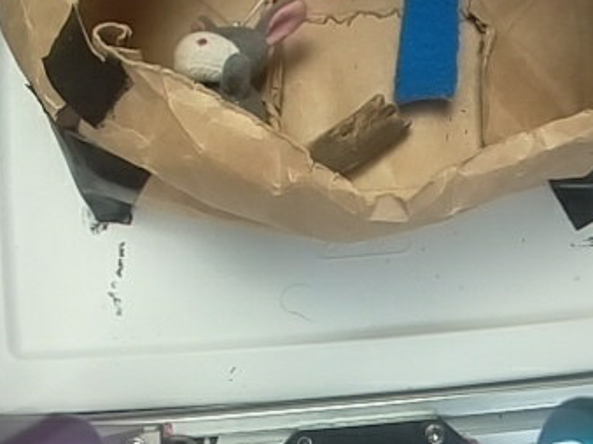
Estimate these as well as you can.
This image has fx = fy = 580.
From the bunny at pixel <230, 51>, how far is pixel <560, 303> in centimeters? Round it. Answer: 20 centimeters
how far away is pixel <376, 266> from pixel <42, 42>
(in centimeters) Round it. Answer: 18 centimeters
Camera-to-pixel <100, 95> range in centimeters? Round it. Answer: 18 centimeters
